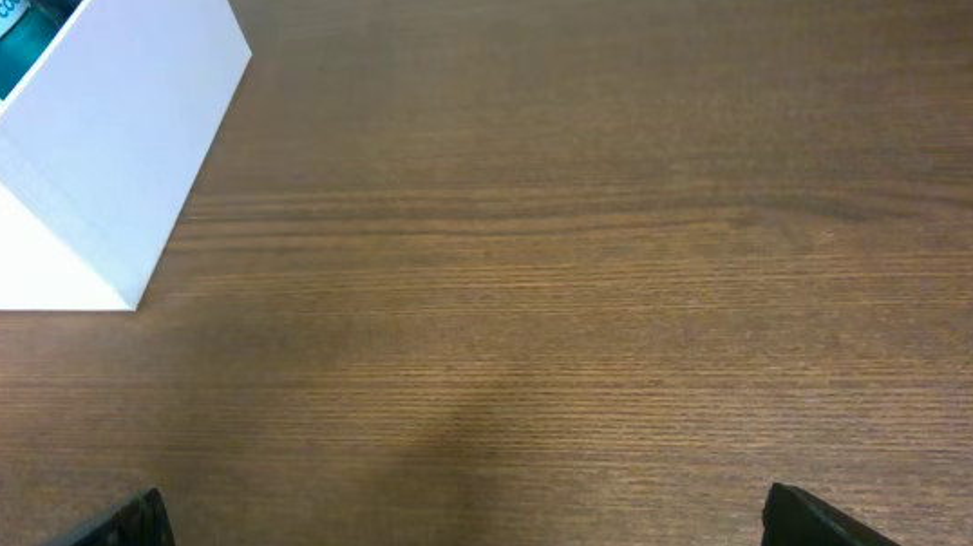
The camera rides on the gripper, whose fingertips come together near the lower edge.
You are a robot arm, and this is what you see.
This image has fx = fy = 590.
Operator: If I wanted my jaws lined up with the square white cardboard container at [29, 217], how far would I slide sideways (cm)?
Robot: left 15.0
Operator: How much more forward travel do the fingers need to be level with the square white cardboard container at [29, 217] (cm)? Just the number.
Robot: 12.8
